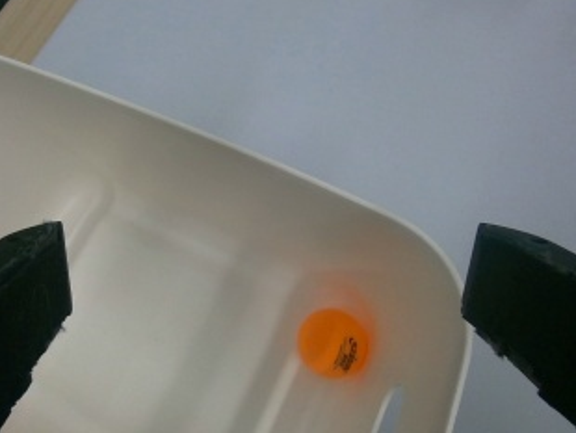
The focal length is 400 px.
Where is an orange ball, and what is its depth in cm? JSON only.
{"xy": [333, 335], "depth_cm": 25.5}
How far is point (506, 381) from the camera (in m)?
0.248
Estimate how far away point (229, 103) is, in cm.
33.8
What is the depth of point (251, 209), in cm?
21.1
